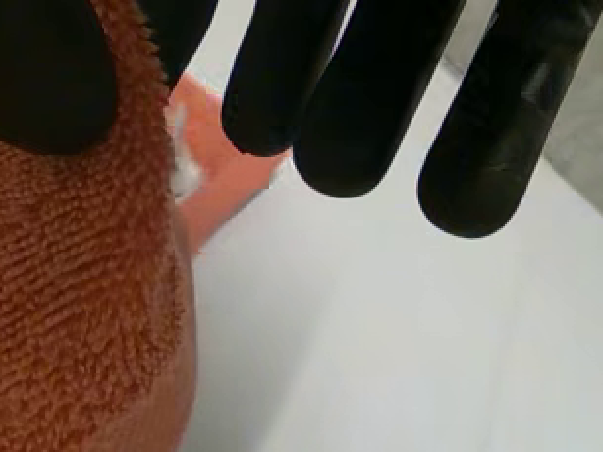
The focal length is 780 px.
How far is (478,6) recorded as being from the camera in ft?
2.096

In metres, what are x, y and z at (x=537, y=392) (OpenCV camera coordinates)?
(0.110, 0.078, 0.377)

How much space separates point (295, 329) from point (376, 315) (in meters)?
0.052

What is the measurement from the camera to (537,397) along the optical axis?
0.374m

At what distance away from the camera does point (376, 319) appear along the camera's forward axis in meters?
0.321

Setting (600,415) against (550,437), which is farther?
(600,415)

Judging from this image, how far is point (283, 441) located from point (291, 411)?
0.041 feet

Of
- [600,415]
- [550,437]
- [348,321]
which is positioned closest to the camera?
[348,321]

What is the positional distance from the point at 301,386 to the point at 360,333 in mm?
50

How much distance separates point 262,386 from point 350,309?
0.073m

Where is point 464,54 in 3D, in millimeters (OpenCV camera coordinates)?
(135, -143, 658)

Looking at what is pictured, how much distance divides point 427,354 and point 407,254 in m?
0.064

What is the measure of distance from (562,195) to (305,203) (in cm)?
35.0

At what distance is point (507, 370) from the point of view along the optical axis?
14.59 inches

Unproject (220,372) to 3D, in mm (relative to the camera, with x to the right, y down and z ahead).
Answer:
(-26, 46, 245)

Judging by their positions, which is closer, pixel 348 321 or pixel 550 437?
pixel 348 321

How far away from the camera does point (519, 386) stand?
0.368 metres

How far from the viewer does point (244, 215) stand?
307 mm

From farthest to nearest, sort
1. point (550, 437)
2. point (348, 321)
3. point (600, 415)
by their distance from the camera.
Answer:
1. point (600, 415)
2. point (550, 437)
3. point (348, 321)

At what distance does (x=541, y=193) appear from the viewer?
1.947 ft

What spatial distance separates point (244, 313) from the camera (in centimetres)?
27.0

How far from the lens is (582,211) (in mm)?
643
